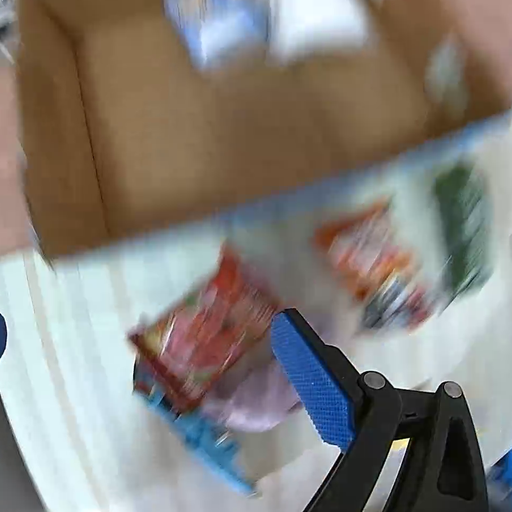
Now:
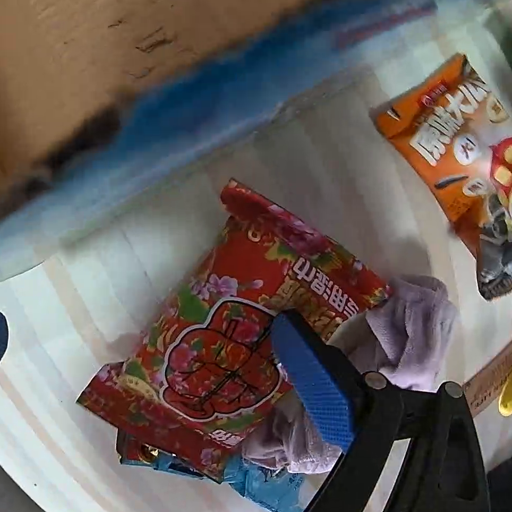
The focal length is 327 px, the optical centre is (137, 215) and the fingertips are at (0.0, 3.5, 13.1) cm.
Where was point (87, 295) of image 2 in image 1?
[130, 287]
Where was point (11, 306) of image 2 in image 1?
[77, 288]
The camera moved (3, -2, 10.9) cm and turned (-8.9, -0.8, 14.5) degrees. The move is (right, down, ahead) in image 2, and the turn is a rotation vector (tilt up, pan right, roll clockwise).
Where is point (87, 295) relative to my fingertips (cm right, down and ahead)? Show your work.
In image 1: (130, 287)
Lens distortion: small
With the camera's turn undone = (130, 287) rotated by (8.9, 0.8, -14.5) degrees = (146, 235)
Disparity in y = 235 - 295 = -60 px
Pixels from centre = 235 - 215 = 20 px
Depth = (focal length × move down - pixels from centre × move ahead) / disparity = (327 × (-2) - 20 × 10.9) / (-60) = (-654 - 218) / (-60) = -872 / (-60) = 14.5 cm
Right of the camera = (x - centre x) × depth / focal length = (87 - 137) × 14.5 / 327 = -2.2 cm
Down from the camera = (y - centre y) × depth / focal length = (295 - 215) × 14.5 / 327 = 3.5 cm
Offset = (right, down, depth) - fingertips = (-2.2, 3.5, 14.5) - (0.0, 3.5, 13.1) = (-2.2, 0.0, 1.4) cm
Would closing now pinch that exact spot? maybe
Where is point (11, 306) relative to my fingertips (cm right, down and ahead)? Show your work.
In image 1: (77, 288)
Lens distortion: too large to triangulate
Depth ≈ 15.4 cm
Right of the camera ≈ -6.4 cm
Down from the camera ≈ 4.6 cm
Offset = (right, down, depth) - fingertips = (-6.4, 4.6, 15.4) - (0.0, 3.5, 13.1) = (-6.4, 1.1, 2.3) cm
Would closing now pinch that exact spot? no
